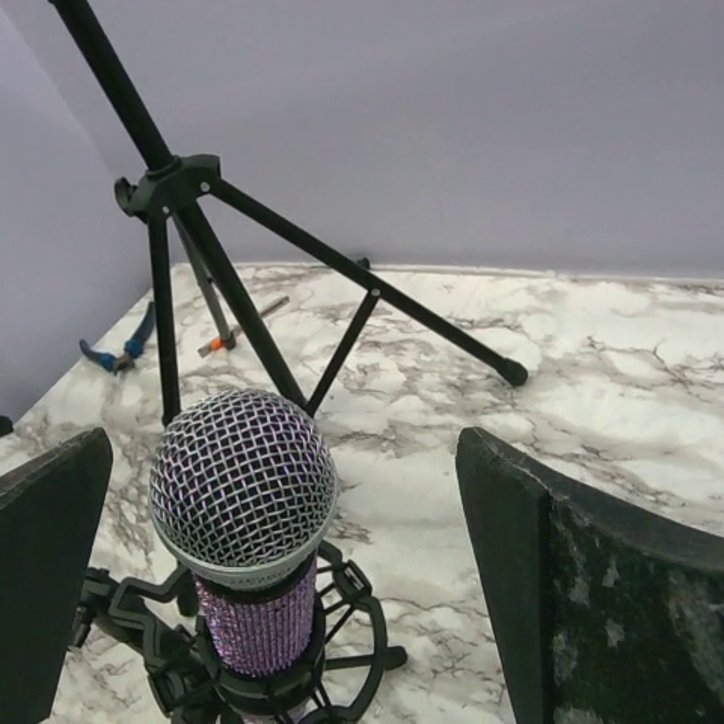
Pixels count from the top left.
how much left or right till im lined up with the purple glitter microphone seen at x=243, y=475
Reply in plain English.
For the purple glitter microphone: 0.8 cm left.

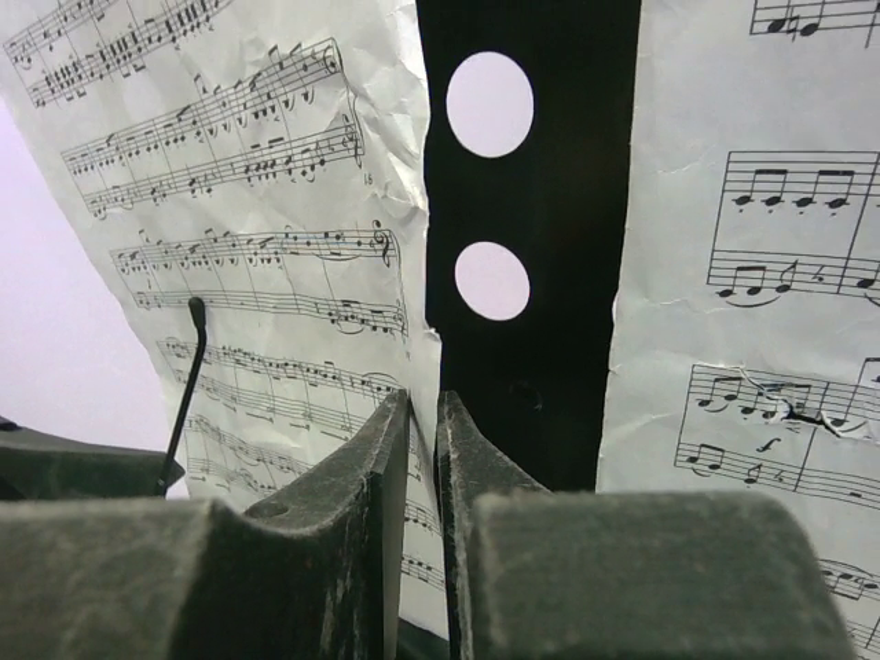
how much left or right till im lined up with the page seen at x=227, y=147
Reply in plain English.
For the page seen at x=227, y=147: 6.1 cm left.

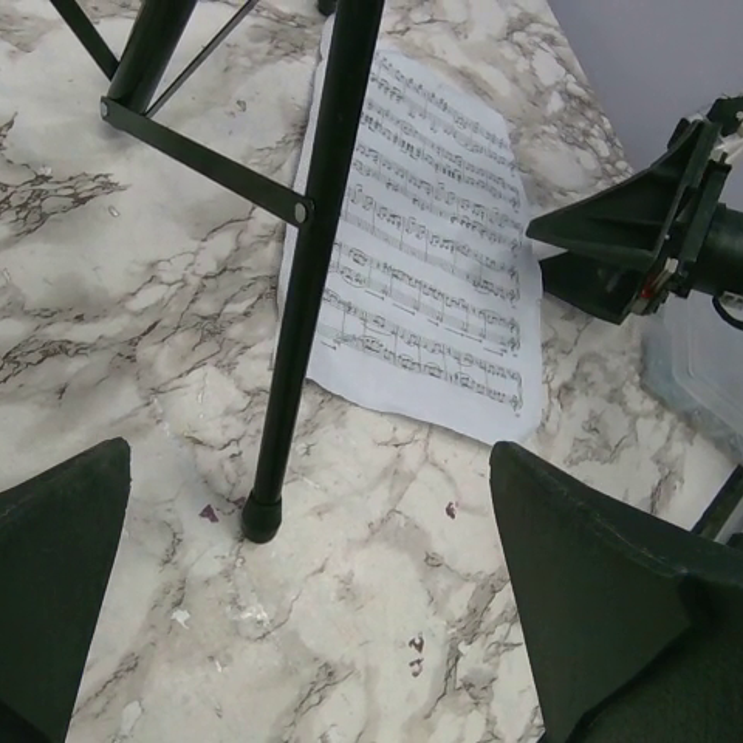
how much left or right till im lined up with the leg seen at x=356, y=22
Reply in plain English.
For the leg seen at x=356, y=22: 1.2 cm right.

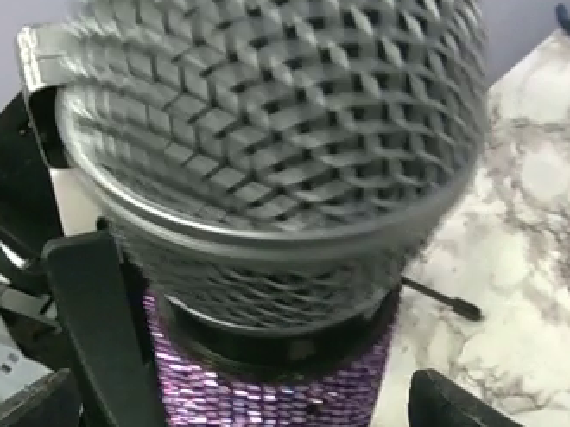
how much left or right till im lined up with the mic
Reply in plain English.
For the mic: 0.6 cm right.

